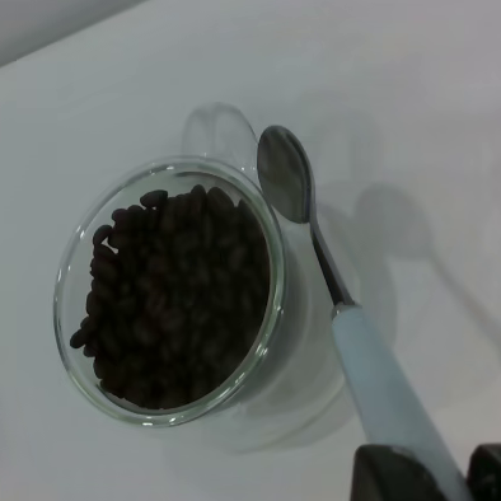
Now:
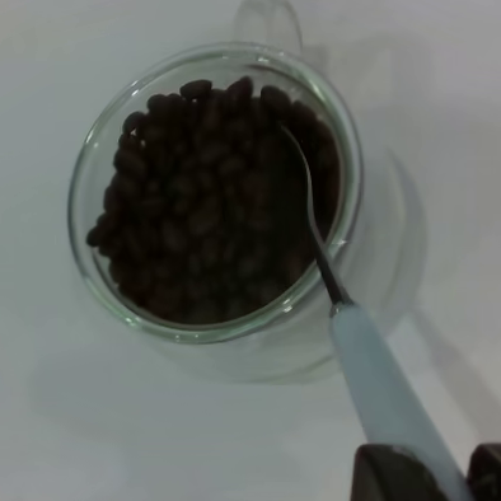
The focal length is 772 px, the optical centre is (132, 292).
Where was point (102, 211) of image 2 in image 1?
[85, 315]
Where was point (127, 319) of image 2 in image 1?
[109, 412]
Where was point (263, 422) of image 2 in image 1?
[270, 488]
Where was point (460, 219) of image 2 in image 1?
[426, 278]
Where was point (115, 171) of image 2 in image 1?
[92, 277]
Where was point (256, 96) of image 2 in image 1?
[205, 197]
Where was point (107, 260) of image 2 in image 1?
[91, 358]
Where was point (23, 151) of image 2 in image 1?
[43, 255]
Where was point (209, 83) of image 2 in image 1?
[164, 192]
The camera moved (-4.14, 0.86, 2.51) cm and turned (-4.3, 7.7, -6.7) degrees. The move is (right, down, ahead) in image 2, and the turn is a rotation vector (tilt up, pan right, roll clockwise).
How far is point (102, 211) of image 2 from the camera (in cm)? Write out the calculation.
Match in image 1: (85, 315)
Lens distortion: small
Corrected for the turn = (85, 315) rotated by (4.3, -7.7, 6.7) degrees = (-20, 245)
Disparity in x = -20 - 102 = -122 px
Pixels from centre = -20 - 132 = -152 px
Depth = (focal length × move right - pixels from centre × move ahead) / disparity = (772 × (-4.14) - (-152) × 2.51) / (-122) = (-3196.08 - (-381.52)) / (-122) = -2814.56 / (-122) = 23.1 cm
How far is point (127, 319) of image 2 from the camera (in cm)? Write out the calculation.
Match in image 1: (109, 412)
Lens distortion: small
Corrected for the turn = (109, 412) rotated by (4.3, -7.7, 6.7) degrees = (-6, 345)
Disparity in x = -6 - 127 = -133 px
Pixels from centre = -6 - 132 = -138 px
Depth = (focal length × move right - pixels from centre × move ahead) / disparity = (772 × (-4.14) - (-138) × 2.51) / (-133) = (-3196.08 - (-346.38)) / (-133) = -2849.7 / (-133) = 21.4 cm
